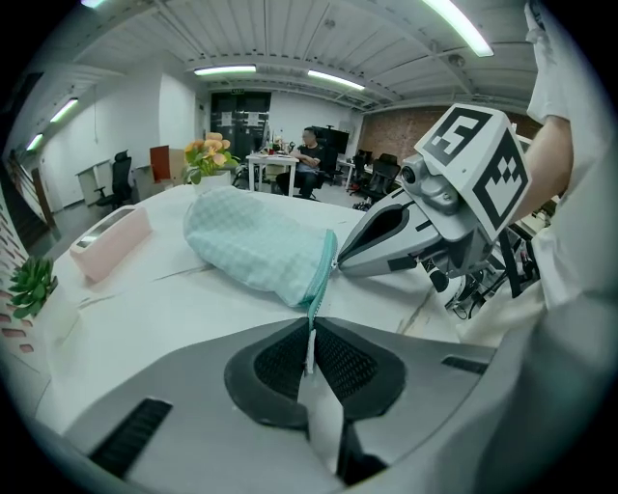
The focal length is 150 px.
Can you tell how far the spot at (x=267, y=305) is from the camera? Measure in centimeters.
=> Close to 12.6 centimeters.
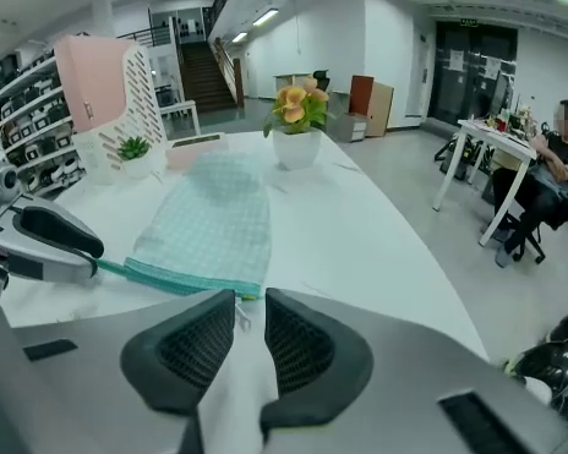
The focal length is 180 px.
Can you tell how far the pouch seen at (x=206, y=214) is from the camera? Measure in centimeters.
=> Close to 18.6 centimeters.
